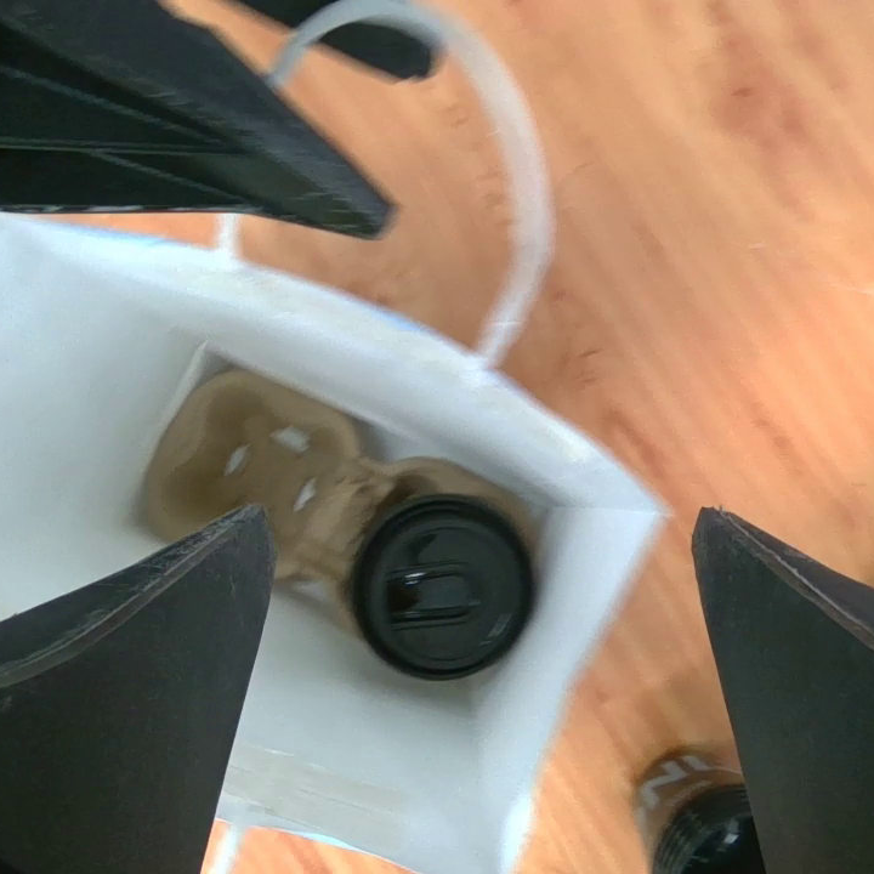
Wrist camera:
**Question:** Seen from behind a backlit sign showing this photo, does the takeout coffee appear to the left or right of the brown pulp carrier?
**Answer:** left

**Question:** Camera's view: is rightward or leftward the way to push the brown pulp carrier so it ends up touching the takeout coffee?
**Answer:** rightward

